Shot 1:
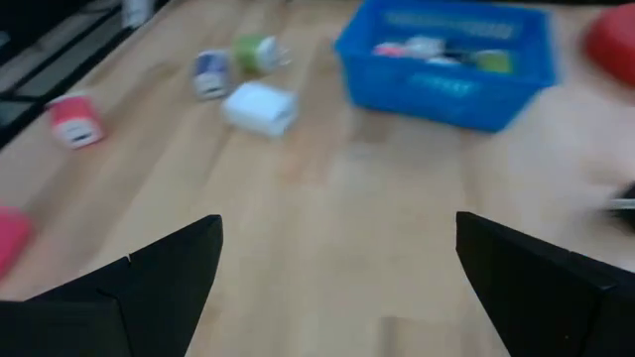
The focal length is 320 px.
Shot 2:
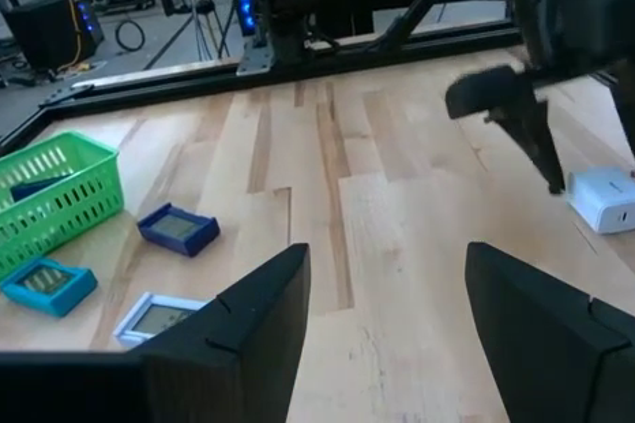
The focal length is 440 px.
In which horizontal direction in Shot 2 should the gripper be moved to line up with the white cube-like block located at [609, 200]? Right.
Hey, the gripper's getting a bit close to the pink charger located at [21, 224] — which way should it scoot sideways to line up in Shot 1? Left.
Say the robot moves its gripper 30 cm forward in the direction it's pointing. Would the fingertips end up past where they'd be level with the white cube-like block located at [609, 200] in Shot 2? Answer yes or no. Yes.
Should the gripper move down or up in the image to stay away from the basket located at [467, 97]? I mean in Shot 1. Down.
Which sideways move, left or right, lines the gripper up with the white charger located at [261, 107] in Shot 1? Left.
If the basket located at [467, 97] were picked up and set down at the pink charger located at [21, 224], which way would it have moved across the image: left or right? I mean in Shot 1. Left.
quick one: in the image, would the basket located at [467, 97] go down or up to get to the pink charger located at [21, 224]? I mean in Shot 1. Down.
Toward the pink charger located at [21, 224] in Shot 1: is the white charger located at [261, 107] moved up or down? Down.
